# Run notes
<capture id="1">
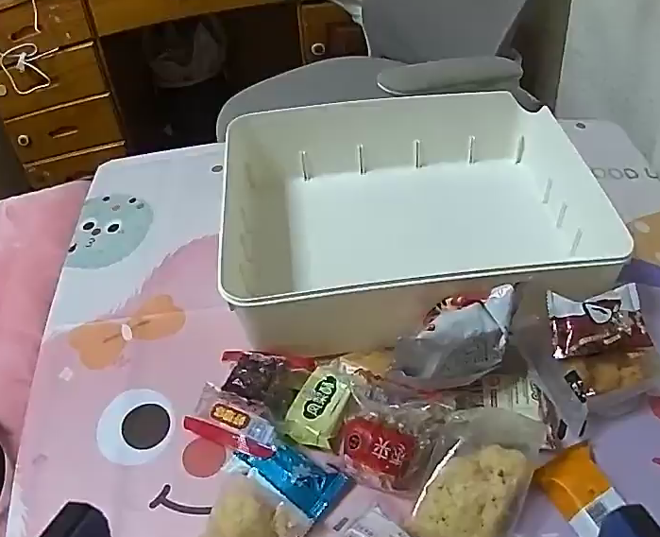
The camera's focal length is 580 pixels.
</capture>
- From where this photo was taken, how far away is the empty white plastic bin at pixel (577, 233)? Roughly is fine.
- around 51 centimetres
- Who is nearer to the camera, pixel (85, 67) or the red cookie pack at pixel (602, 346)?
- the red cookie pack at pixel (602, 346)
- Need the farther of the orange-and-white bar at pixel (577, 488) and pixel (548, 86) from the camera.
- pixel (548, 86)
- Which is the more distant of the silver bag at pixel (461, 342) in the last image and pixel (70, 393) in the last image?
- pixel (70, 393) in the last image
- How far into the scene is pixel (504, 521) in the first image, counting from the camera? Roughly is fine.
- around 33 centimetres
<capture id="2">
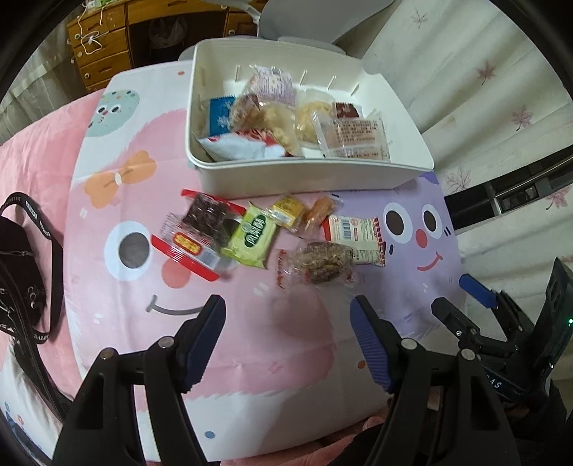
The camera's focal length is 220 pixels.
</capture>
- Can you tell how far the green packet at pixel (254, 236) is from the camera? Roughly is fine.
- around 23 centimetres
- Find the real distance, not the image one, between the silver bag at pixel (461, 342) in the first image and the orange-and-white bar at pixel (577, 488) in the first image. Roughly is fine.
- around 13 centimetres
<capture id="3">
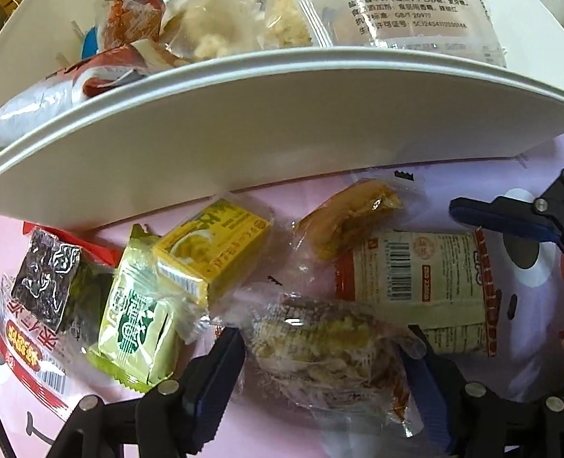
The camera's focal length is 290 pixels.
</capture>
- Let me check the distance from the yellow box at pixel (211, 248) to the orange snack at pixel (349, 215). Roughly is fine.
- around 6 centimetres
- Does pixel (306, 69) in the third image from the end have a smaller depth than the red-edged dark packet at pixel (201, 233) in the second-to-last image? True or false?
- false
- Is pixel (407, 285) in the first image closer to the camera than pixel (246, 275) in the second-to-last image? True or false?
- false
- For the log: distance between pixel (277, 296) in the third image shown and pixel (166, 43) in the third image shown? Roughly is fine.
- around 14 centimetres
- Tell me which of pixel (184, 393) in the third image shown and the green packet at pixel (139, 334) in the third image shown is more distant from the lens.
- the green packet at pixel (139, 334) in the third image shown
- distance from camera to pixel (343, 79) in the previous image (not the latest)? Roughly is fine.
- around 33 centimetres
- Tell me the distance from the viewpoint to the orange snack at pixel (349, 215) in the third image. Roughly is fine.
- around 12 centimetres
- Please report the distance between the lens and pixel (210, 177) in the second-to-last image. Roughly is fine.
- around 19 centimetres
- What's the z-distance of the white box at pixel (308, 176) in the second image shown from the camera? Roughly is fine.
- around 23 centimetres
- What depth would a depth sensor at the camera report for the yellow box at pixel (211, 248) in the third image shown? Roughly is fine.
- around 10 centimetres
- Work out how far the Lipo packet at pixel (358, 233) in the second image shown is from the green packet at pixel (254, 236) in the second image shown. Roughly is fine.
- around 13 centimetres
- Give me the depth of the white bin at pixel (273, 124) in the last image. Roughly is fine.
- around 8 centimetres
